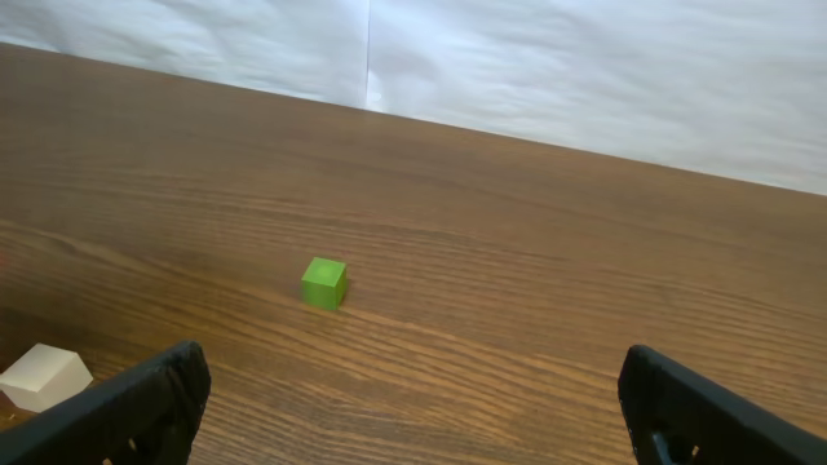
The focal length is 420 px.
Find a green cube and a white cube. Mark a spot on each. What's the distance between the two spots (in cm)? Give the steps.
Green cube: at (326, 275), depth: about 32.0 cm
White cube: at (47, 376), depth: about 22.9 cm
Difference in the image plane: about 14.2 cm
Depth difference = 32.0 - 22.9 = 9.1 cm
Straight-line distance = sqrt(difference in the image plane^2 + depth difference^2) = sqrt(14.2^2 + 9.1^2) = 16.9 cm
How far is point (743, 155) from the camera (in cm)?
56.3
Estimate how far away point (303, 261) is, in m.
0.367
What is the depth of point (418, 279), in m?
0.364
